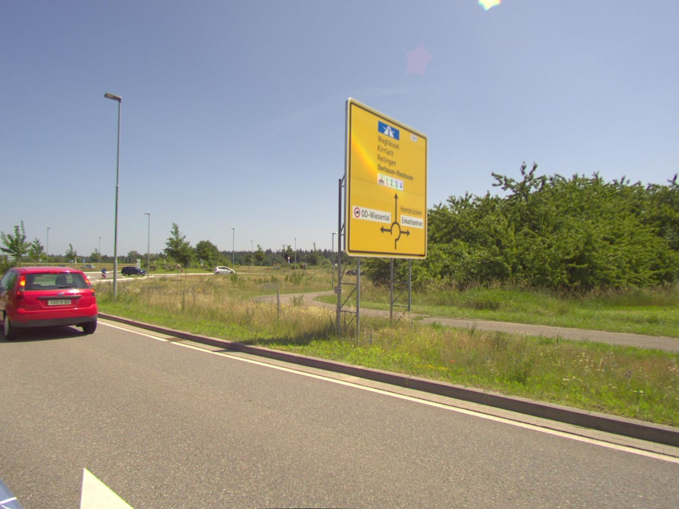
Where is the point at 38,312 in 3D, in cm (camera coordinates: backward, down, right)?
(-705, 98, -526)

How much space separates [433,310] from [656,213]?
1922cm

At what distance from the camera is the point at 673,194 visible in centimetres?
2957

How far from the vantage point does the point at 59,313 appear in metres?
7.38

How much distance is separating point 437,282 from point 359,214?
44.1ft

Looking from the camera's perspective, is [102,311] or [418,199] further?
[418,199]

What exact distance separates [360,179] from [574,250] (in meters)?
14.4

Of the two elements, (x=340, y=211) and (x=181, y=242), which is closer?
(x=340, y=211)

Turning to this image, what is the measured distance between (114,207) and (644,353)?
56.6ft

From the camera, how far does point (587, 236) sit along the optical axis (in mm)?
21445

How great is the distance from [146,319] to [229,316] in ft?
7.72

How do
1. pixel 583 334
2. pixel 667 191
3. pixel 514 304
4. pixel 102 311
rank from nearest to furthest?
pixel 102 311 < pixel 583 334 < pixel 514 304 < pixel 667 191

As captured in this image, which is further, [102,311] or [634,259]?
[634,259]

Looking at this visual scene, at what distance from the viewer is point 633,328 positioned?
12330 mm

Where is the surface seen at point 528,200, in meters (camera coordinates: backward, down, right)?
(-23.45, -2.79, 10.06)

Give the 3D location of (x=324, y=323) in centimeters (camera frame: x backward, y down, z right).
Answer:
(-1053, 165, -40)

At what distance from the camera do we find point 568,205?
26.8 metres

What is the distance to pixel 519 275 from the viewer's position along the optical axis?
22013 mm

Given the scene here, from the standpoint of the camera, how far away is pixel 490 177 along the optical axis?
24.0 meters

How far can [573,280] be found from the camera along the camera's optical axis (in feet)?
67.8

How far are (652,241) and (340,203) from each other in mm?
23458

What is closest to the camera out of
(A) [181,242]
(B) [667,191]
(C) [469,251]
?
(C) [469,251]

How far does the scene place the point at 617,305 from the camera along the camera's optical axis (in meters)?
20.3
